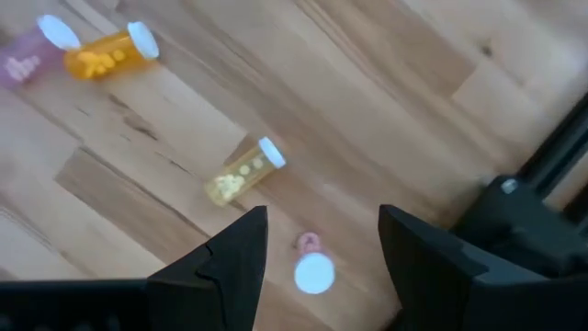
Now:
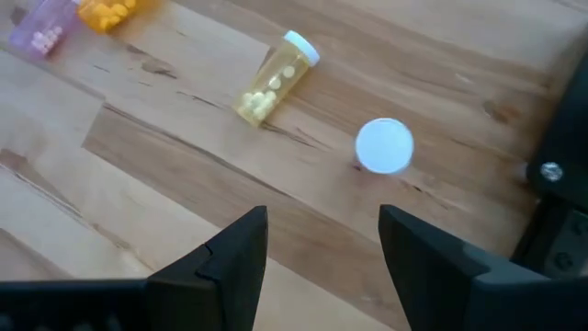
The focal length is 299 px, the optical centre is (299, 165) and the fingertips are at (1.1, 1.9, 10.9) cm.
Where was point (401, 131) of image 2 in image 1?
[327, 263]
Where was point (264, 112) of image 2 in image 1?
[232, 196]
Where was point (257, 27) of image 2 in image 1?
[237, 111]
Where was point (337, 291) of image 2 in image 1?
out of view
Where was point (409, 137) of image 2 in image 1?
[331, 268]
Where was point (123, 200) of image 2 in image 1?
[93, 236]
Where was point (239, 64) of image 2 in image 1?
[216, 142]
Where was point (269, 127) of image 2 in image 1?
[235, 204]
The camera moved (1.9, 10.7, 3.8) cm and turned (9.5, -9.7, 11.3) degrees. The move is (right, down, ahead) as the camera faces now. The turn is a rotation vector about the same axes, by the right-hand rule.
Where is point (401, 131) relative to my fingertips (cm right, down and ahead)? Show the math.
Match in image 1: (327, 263)
Lens distortion: small
With the camera's turn undone = (327, 263) rotated by (-9.5, 9.7, -11.3) degrees = (410, 313)
Parallax in y = 313 - 131 = 182 px
Pixels from centre = 313 - 165 = 148 px
Depth = (focal length × move down - pixels from centre × move ahead) / parallax = (299 × 10.7 - 148 × 3.8) / 182 = (3199.3 - 562.4) / 182 = 2636.9 / 182 = 14.5 cm
Right of the camera = (x - centre x) × depth / focal length = (401 - 299) × 14.5 / 299 = 4.9 cm
Down from the camera = (y - centre y) × depth / focal length = (131 - 165) × 14.5 / 299 = -1.6 cm
Offset = (right, down, depth) - fingertips = (4.9, -1.6, 14.5) - (1.1, 1.9, 10.9) = (3.8, -3.5, 3.6) cm
If I closed now, would that point be between the fingertips? no
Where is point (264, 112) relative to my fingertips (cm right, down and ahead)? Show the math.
Match in image 1: (232, 196)
Lens distortion: small
With the camera's turn undone = (232, 196) rotated by (-9.5, 9.7, -11.3) degrees = (294, 254)
Parallax in y = 254 - 112 = 142 px
Pixels from centre = 254 - 165 = 89 px
Depth = (focal length × move down - pixels from centre × move ahead) / parallax = (299 × 10.7 - 89 × 3.8) / 142 = (3199.3 - 338.2) / 142 = 2861.1 / 142 = 20.1 cm
Right of the camera = (x - centre x) × depth / focal length = (264 - 299) × 20.1 / 299 = -2.4 cm
Down from the camera = (y - centre y) × depth / focal length = (112 - 165) × 20.1 / 299 = -3.6 cm
Offset = (right, down, depth) - fingertips = (-2.4, -3.6, 20.1) - (1.1, 1.9, 10.9) = (-3.5, -5.5, 9.2) cm
If I closed now, would that point be between the fingertips? no
